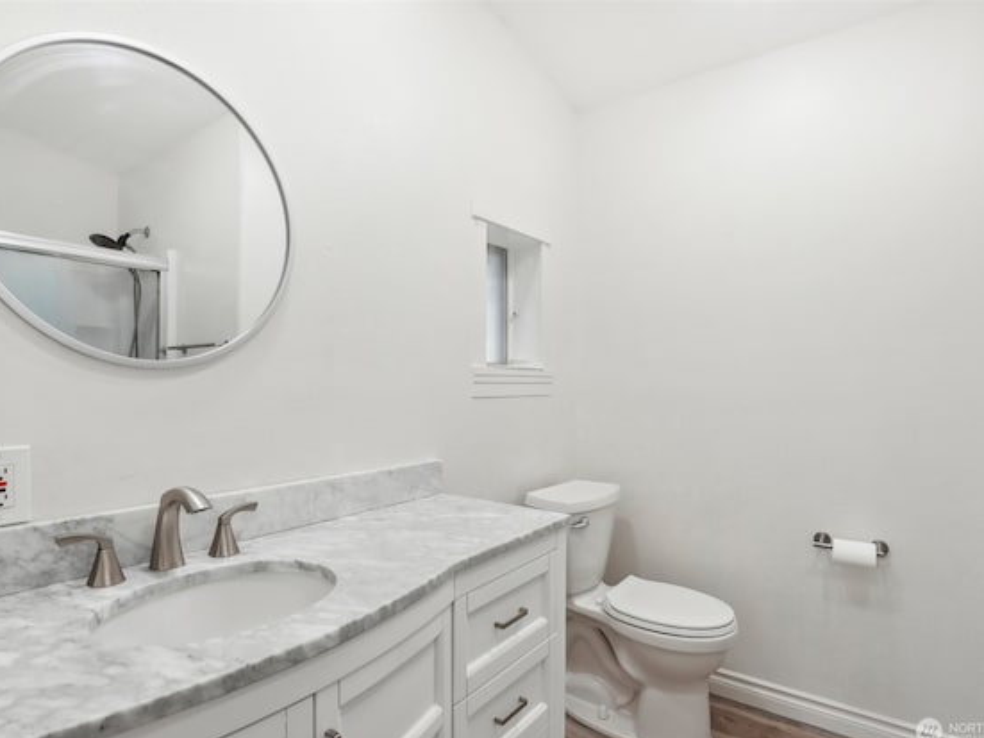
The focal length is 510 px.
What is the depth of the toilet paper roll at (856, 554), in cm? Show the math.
Edge pixels: (831, 548), (877, 556)
True size ≈ 16.2 cm
Size in pixels = sqrt((877 - 831)^2 + (556 - 548)^2) = 47 px
Depth = focal length * true size / size in pixels = 510 * 16.2 / 47 = 175.8 cm
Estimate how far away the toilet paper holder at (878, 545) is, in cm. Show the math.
Edge pixels: (812, 539), (890, 551)
True size ≈ 28.4 cm
Size in pixels = sqrt((890 - 812)^2 + (551 - 539)^2) = 79 px
Depth = focal length * true size / size in pixels = 510 * 28.4 / 79 = 183.3 cm
